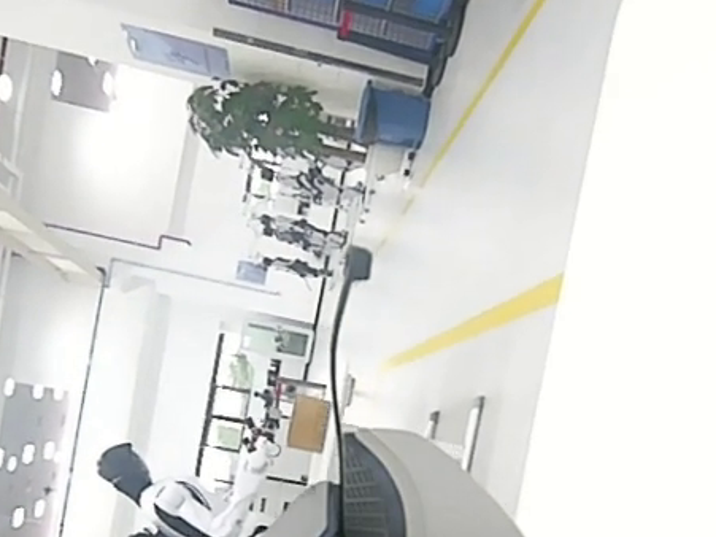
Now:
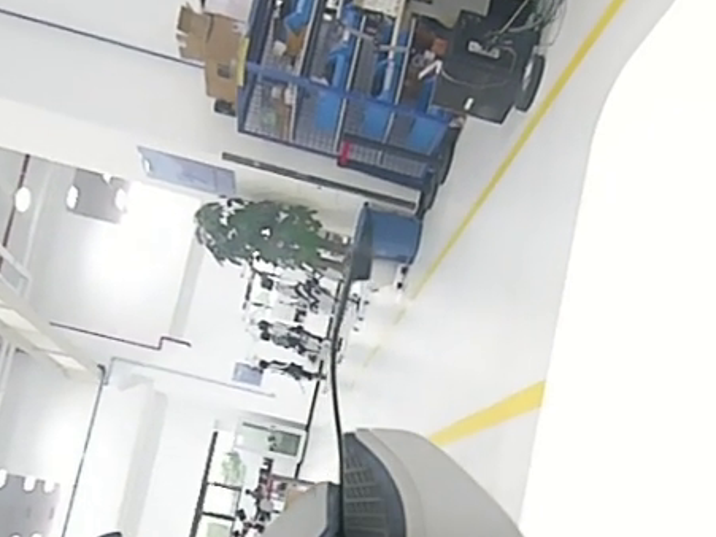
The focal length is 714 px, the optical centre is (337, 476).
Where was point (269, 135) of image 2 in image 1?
[262, 6]
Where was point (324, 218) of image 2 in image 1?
[325, 99]
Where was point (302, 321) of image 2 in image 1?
[305, 214]
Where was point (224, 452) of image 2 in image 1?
[231, 353]
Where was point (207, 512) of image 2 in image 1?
[217, 416]
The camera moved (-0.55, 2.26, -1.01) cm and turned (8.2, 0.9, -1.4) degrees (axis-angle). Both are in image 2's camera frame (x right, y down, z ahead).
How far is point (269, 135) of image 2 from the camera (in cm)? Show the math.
Same point in image 1: (262, 6)
Lens distortion: small
With the camera's turn undone = (262, 6) rotated by (-8.2, -0.9, 1.4) degrees = (266, 138)
Parallax in x = 266 − 269 = -3 px, too small to triangulate
Estimated depth ≈ 494.7 cm
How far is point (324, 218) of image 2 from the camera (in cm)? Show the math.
Same point in image 1: (325, 99)
Lens distortion: small
With the camera's turn undone = (325, 99) rotated by (-8.2, -0.9, 1.4) degrees = (322, 221)
Parallax in y = 221 − 218 = 3 px, too small to triangulate
Estimated depth ≈ 567.8 cm
